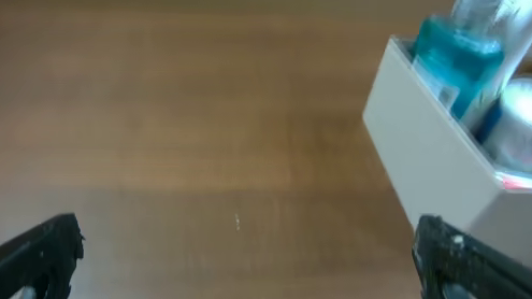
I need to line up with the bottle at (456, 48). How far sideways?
right by 17.4 cm
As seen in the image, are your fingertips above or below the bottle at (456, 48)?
below
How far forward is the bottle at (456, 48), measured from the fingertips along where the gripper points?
21.1 cm
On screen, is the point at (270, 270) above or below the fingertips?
below
